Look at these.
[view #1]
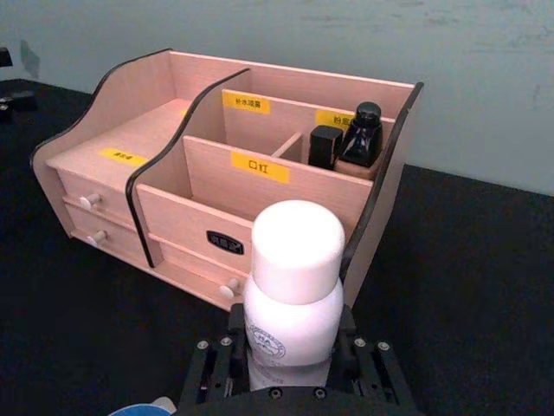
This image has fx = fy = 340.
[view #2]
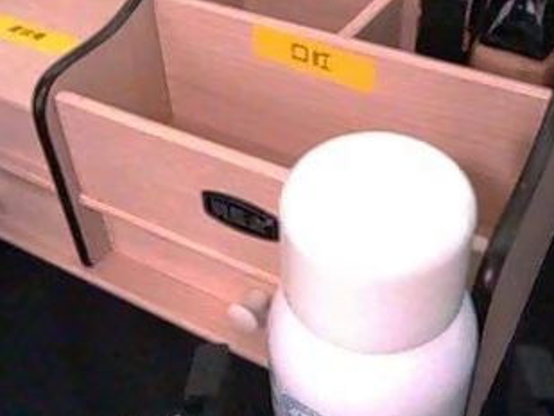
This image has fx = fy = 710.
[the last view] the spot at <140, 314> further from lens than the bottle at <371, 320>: Yes.
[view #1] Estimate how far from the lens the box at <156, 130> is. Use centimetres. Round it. 34 cm.
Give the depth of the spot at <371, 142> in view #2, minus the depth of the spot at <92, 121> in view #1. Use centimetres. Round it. -19 cm.
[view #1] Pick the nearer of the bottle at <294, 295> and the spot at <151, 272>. The bottle at <294, 295>.
